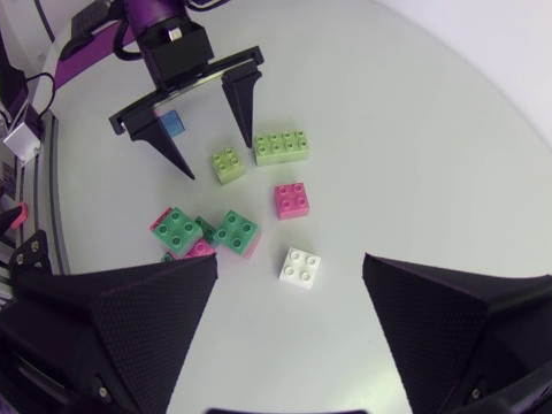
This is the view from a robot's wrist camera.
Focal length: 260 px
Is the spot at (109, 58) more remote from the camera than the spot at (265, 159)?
Yep
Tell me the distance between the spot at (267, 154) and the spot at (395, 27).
52.8 cm
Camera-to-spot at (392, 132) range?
33.3 cm
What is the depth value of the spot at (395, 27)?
48.9 cm
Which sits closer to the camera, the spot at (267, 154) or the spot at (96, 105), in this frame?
The spot at (267, 154)
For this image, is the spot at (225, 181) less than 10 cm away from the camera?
Nope
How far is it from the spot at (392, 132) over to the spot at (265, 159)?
18.7 cm
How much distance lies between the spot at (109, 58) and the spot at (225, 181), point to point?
48.6 cm
